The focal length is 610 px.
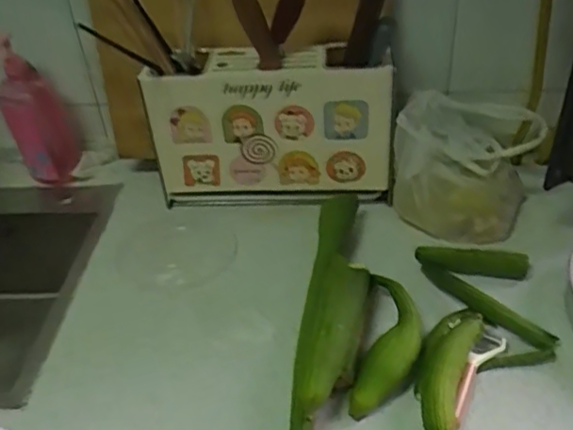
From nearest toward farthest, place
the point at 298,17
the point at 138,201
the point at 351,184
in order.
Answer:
the point at 298,17 < the point at 351,184 < the point at 138,201

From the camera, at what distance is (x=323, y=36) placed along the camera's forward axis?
927 mm

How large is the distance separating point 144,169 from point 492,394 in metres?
0.67

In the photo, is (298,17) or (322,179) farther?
(322,179)

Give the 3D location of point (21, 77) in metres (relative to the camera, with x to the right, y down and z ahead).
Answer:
(-0.396, -0.205, 0.905)

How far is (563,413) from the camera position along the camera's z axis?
65.9 centimetres

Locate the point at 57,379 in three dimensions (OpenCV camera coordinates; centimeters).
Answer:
(-28.4, 20.3, 75.0)

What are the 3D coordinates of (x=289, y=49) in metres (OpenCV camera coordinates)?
(0.005, -0.238, 0.873)

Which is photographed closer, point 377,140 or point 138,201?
point 377,140

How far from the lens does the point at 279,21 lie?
826 millimetres

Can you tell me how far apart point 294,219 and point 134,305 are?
270 millimetres

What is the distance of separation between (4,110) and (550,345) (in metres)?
0.87

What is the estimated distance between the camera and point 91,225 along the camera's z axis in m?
1.01

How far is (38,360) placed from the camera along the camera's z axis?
0.78m

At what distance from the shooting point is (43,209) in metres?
1.01

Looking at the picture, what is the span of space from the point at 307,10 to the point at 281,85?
0.11 meters

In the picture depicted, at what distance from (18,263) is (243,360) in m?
0.52

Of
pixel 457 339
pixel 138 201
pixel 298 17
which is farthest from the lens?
pixel 138 201

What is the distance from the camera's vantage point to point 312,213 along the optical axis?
938 millimetres

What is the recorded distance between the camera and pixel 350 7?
3.000 feet

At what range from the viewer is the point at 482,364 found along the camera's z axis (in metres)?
0.71

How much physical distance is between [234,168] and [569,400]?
1.790ft
